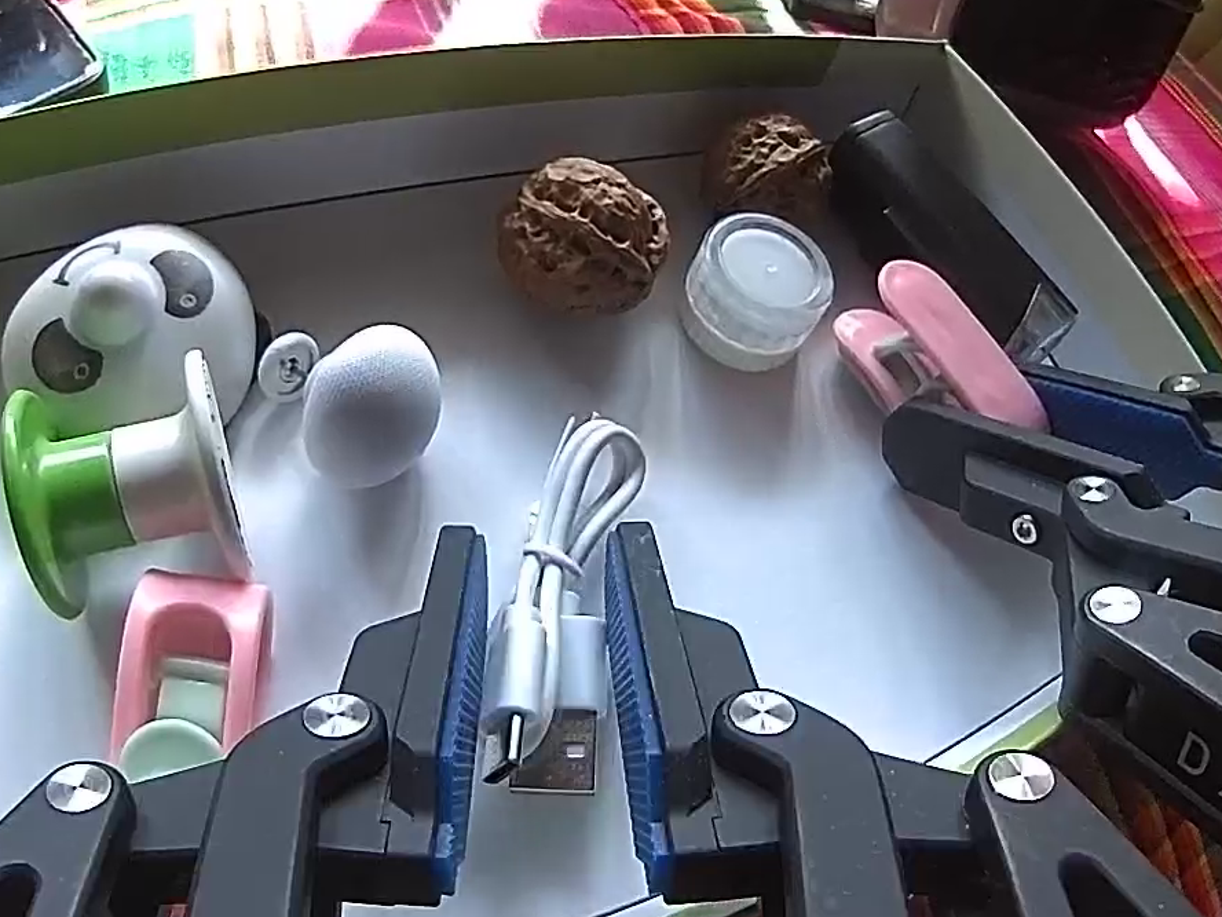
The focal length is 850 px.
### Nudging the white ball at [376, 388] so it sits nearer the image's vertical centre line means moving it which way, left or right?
Right.

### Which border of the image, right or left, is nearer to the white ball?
Left.

